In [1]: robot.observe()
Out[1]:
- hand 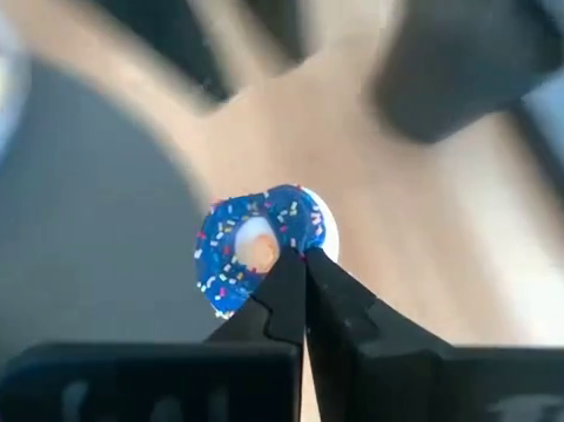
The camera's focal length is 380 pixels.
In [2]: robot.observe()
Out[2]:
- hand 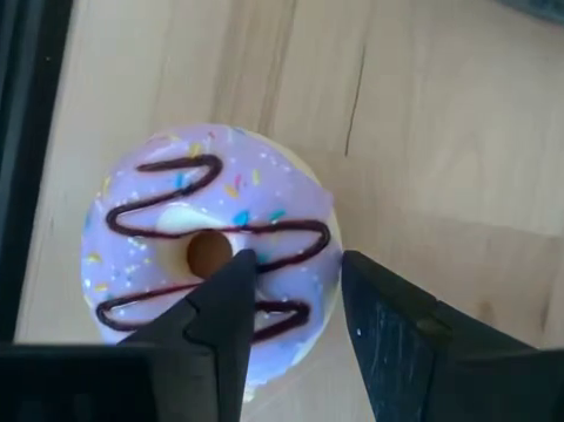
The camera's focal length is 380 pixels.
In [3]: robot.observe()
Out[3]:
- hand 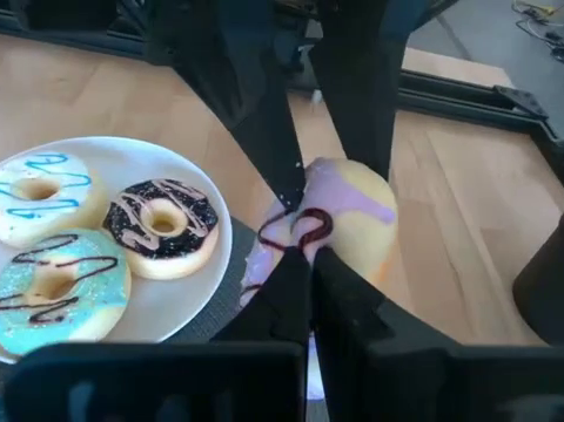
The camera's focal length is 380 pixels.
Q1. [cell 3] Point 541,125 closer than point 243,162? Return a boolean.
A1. false

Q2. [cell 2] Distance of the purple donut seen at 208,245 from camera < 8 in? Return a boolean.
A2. true

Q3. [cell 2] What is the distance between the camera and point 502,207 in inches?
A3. around 4.6 in

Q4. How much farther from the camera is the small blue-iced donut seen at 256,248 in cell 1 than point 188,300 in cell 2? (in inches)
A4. 1.7 in

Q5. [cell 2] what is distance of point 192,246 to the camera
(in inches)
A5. around 4.7 in

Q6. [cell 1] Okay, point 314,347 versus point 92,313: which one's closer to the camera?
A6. point 314,347

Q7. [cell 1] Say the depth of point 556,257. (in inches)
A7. around 12.0 in

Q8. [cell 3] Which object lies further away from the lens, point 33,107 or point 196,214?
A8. point 33,107

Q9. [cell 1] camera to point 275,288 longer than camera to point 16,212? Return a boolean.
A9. false

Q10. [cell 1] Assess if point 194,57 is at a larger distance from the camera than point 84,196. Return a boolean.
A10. false

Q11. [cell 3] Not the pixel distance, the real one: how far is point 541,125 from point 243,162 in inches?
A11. around 16.3 in

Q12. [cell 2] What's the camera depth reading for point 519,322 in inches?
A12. around 4.6 in

